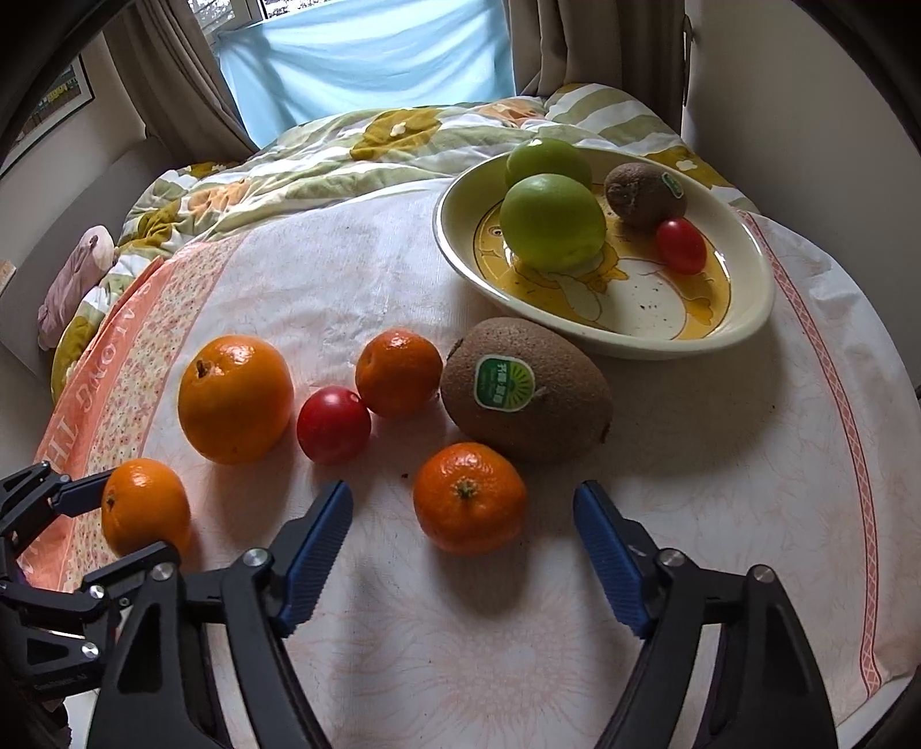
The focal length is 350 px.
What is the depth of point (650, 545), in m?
0.074
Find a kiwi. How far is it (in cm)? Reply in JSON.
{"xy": [519, 388], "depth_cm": 11.2}
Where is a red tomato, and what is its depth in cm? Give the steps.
Pixel: (334, 419)
Edge pixels: (333, 386), (333, 463)
Apparent span = 463 - 386 = 77 px
Actual span: about 3.1 cm
Distance from the camera = focal length * actual span / apparent span = 350 * 3.1 / 77 = 14.1 cm
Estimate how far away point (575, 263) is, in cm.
15.9
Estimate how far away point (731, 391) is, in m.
0.137
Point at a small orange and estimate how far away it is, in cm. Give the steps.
Pixel: (468, 492)
Edge pixels: (439, 451), (498, 547)
Apparent span = sqrt((498 - 439)^2 + (547 - 451)^2) = 113 px
Actual span: about 3.7 cm
Distance from the camera = focal length * actual span / apparent span = 350 * 3.7 / 113 = 11.5 cm
